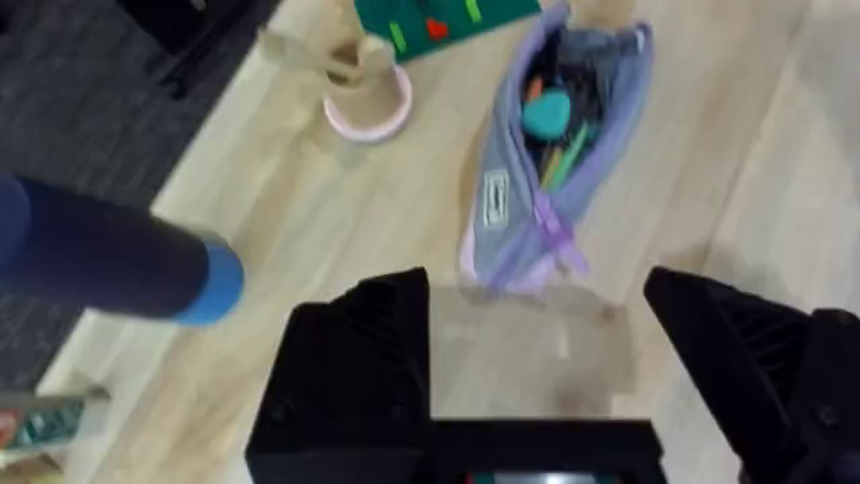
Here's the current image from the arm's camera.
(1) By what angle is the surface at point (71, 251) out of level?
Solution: 84 degrees.
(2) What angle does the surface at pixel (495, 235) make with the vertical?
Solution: 34 degrees.
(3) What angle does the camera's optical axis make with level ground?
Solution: 75 degrees.
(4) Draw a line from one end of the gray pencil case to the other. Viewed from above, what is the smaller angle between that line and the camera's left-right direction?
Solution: 72 degrees.
